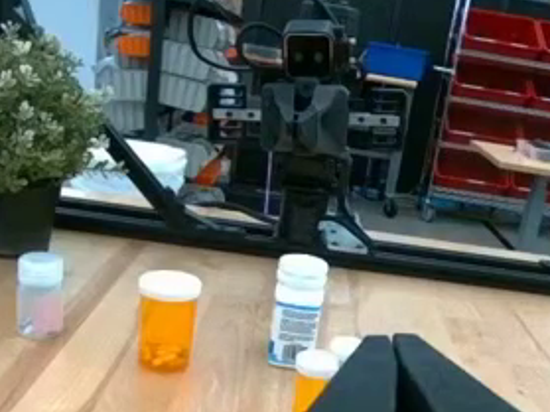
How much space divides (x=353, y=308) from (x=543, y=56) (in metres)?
4.087

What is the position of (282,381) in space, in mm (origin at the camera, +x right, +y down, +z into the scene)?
(7, 134, 480)

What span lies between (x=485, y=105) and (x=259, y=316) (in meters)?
3.978

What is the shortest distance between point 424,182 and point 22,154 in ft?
13.780

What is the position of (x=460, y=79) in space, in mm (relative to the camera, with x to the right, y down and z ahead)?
(1252, -844, 4269)

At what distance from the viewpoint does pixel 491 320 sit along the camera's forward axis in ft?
2.141

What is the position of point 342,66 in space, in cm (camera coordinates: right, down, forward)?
(6.4, -12.9, 60.2)

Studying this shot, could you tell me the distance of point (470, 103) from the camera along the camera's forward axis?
4219 millimetres

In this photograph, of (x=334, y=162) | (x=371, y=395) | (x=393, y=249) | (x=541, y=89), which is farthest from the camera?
(x=541, y=89)

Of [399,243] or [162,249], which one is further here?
[399,243]

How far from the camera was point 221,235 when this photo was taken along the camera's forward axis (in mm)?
755

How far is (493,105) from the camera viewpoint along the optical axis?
4.205 m

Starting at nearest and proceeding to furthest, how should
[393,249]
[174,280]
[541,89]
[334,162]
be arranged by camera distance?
1. [174,280]
2. [334,162]
3. [393,249]
4. [541,89]

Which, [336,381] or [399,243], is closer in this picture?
[336,381]

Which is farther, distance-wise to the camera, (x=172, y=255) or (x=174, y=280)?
(x=172, y=255)

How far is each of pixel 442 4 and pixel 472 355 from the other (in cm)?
411.0

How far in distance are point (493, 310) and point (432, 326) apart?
0.105 meters

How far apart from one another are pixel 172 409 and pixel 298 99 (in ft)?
0.979

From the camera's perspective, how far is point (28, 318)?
497 millimetres

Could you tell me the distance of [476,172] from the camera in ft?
14.682

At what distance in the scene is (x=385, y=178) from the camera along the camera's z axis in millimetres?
4682

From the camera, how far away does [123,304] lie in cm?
58.3

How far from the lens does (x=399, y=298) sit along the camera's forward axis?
0.679m
